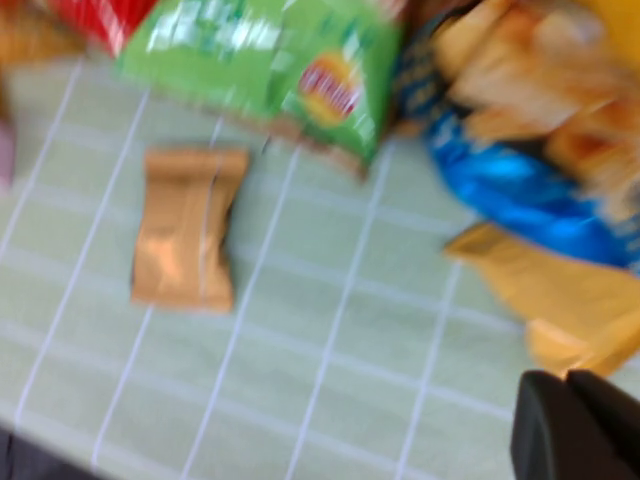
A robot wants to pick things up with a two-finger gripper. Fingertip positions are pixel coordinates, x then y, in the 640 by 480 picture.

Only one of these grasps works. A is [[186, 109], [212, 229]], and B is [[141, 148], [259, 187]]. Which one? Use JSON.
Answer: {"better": "B", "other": "finger_hits_object"}

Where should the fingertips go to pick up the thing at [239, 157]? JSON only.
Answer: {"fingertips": [[132, 224], [254, 229]]}

